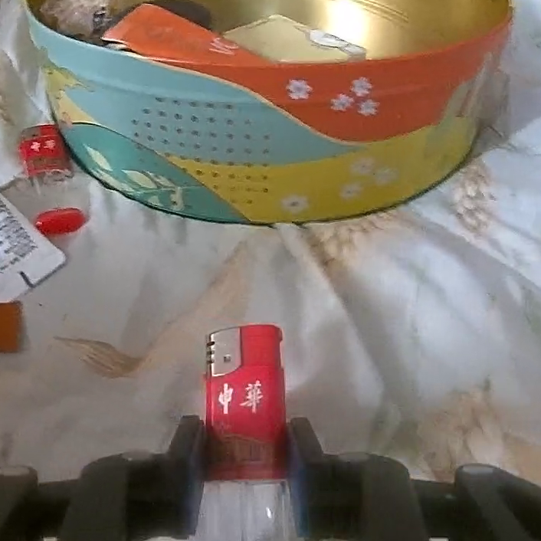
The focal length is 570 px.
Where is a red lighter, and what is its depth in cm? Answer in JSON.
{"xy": [247, 407], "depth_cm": 14.4}
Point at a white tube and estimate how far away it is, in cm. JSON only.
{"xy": [12, 258], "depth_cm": 23.8}
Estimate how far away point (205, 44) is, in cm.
22.5
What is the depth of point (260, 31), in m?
0.320
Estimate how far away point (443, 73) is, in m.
0.215
